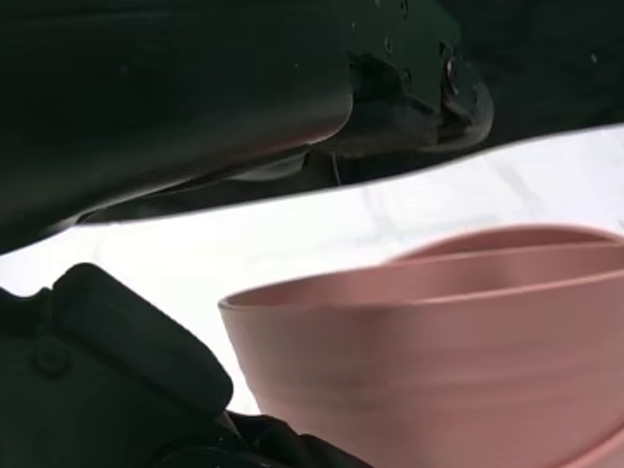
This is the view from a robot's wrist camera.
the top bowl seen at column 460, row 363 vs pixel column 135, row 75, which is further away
the top bowl seen at column 460, row 363
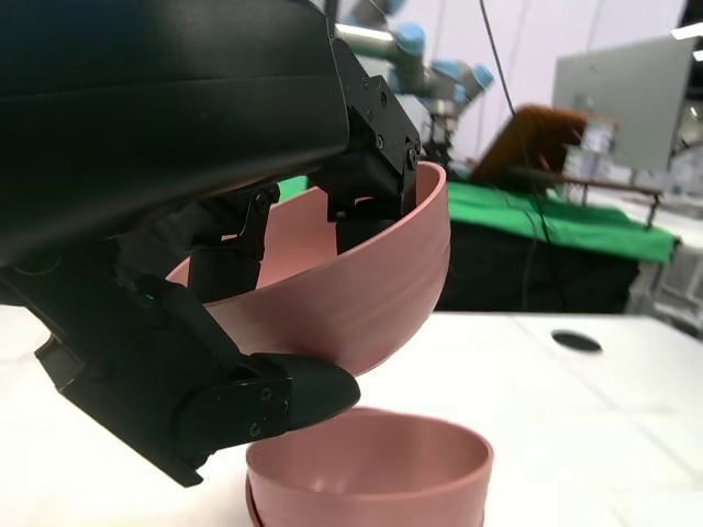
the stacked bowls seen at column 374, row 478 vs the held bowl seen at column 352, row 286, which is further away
the stacked bowls
